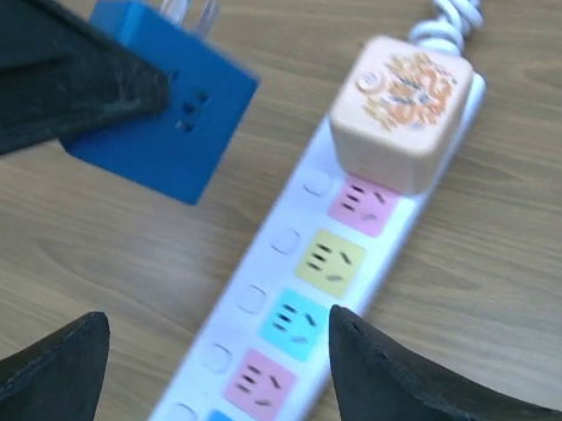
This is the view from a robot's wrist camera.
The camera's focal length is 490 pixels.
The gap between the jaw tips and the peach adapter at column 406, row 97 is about 6.2 inches.
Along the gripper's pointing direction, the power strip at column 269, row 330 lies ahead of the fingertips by 2.8 inches.
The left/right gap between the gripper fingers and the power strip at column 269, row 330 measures 1.0 inches to the right.
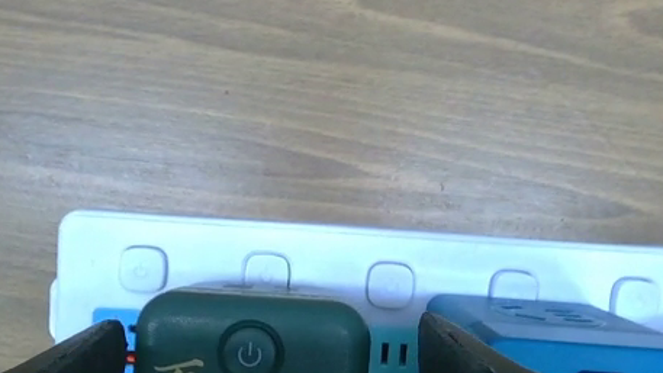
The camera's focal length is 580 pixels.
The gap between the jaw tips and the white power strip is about 3.3 inches.
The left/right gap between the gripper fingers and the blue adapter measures 2.8 inches to the right.
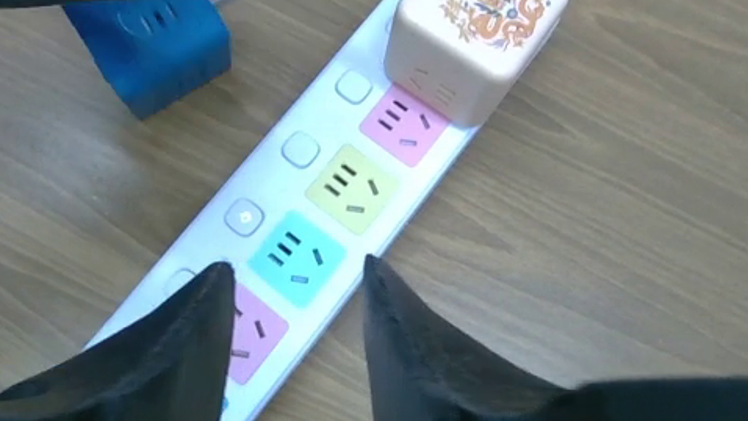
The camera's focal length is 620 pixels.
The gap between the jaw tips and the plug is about 5.8 inches.
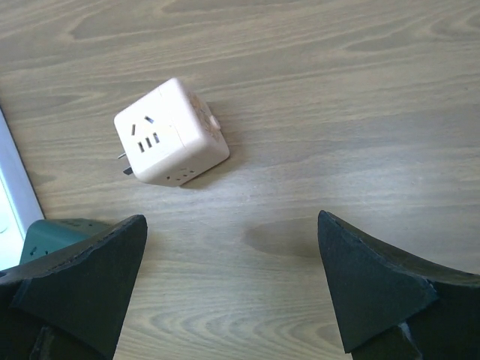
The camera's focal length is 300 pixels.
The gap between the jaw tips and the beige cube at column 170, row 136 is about 3.1 inches.
